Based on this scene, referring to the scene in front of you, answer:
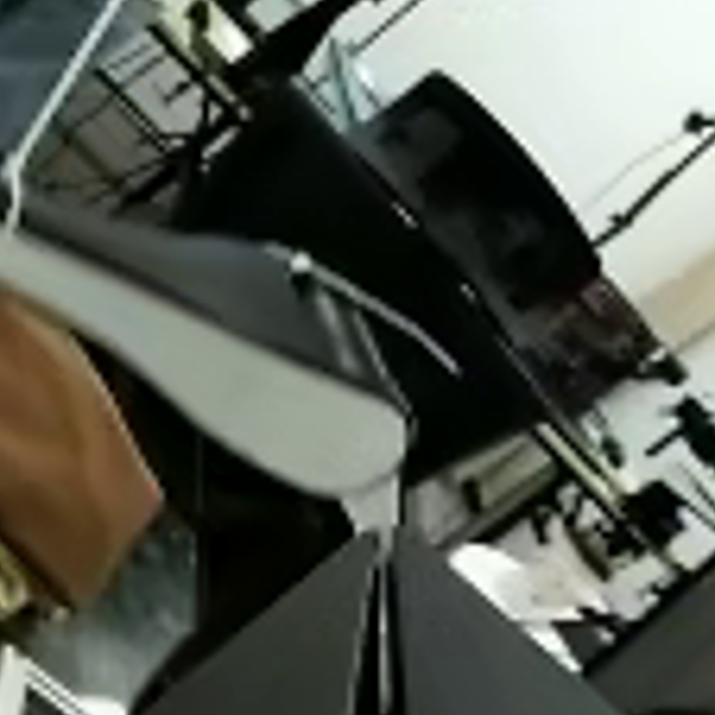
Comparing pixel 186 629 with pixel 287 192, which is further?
pixel 287 192

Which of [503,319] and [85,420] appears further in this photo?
[503,319]

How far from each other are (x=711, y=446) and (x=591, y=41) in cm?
175.3

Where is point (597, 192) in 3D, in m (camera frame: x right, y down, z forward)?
(0.720, -0.494, 4.544)

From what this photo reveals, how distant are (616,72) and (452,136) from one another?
112.22 inches

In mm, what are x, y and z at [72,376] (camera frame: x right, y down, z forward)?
(-199, 13, 1063)

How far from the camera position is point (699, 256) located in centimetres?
462.2

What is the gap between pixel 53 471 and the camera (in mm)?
1024

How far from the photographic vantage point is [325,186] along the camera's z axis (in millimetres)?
1737

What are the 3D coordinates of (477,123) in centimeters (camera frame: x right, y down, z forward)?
(13.5, -26.3, 170.1)

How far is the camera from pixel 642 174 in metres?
4.507

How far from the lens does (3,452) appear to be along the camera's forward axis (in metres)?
0.995

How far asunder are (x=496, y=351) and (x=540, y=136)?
2.882m

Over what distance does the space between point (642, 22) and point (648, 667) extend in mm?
3081

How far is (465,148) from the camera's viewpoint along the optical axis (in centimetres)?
171.3

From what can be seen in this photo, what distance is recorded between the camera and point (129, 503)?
1067 mm

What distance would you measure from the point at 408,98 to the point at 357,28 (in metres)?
2.709

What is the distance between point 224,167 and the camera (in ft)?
5.893

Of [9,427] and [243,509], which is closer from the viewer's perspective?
[9,427]

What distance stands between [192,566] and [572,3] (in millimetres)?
3387

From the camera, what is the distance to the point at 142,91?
4327mm
